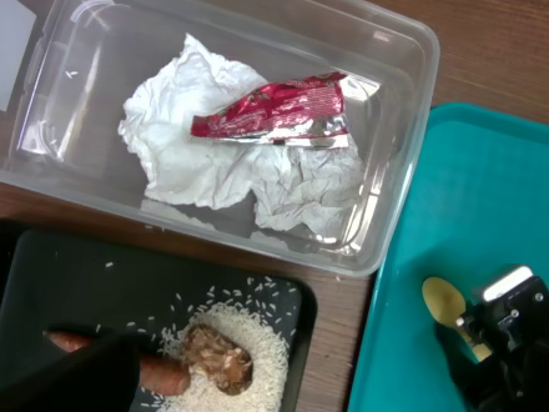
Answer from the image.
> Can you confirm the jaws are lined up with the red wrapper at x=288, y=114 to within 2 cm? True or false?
false
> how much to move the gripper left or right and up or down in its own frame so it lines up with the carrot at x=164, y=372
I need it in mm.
Go 142 mm left and 200 mm down.
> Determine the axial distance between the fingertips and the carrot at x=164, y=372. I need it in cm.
About 17.4 cm along the axis.
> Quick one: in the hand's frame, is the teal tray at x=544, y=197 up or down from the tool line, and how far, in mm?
Move the gripper 96 mm down.
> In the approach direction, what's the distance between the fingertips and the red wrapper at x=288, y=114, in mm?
The red wrapper at x=288, y=114 is 255 mm ahead.
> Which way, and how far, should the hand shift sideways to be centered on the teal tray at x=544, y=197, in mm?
From here, 213 mm right.
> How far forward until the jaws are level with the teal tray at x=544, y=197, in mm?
Something like 301 mm.
